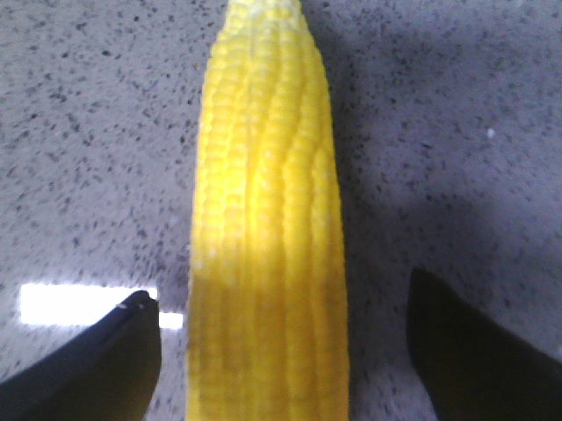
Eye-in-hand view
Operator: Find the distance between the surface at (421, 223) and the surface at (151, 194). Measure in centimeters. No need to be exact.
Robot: I get 10 centimeters.
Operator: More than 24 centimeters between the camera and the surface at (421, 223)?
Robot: no
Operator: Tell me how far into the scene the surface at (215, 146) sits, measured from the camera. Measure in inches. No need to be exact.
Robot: About 5 inches from the camera.
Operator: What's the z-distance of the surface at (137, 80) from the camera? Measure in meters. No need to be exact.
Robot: The surface at (137, 80) sits about 0.17 meters away.
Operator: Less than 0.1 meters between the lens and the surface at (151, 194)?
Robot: no
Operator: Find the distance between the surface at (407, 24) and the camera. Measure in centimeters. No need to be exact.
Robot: Approximately 17 centimeters.
